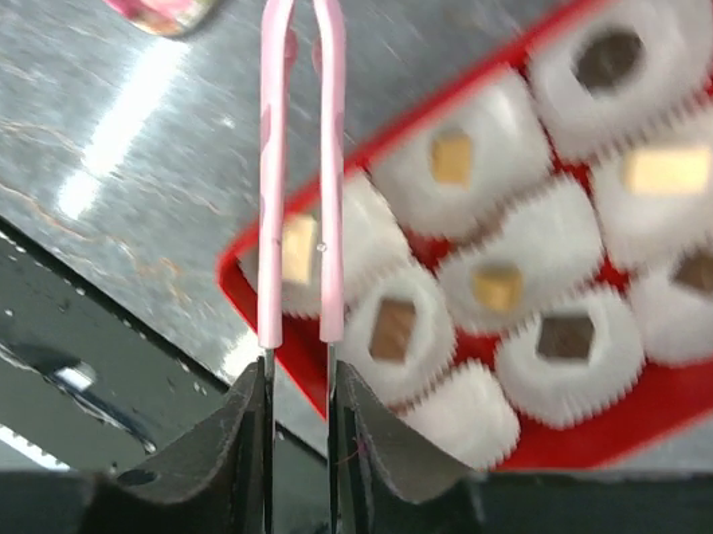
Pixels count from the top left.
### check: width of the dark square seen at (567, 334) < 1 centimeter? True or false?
False

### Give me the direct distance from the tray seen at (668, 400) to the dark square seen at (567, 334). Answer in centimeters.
Straight line: 5.9 centimeters.

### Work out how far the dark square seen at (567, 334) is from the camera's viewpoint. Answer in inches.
Its depth is about 11.7 inches.

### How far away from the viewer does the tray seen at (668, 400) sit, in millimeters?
Estimated at 274 millimeters.

